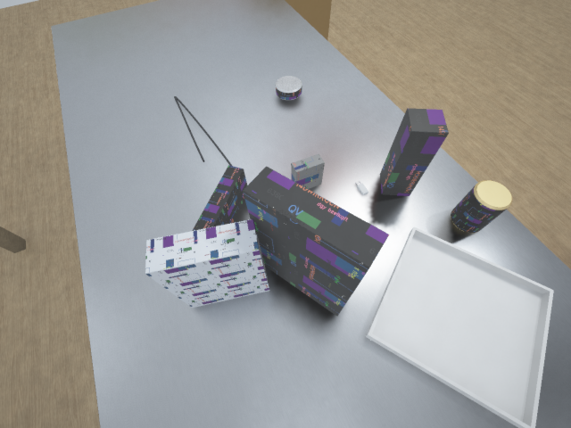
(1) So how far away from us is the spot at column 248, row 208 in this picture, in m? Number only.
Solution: 0.42
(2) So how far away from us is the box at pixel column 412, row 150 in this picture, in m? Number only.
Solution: 0.58
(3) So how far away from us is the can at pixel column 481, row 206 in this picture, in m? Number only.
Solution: 0.58
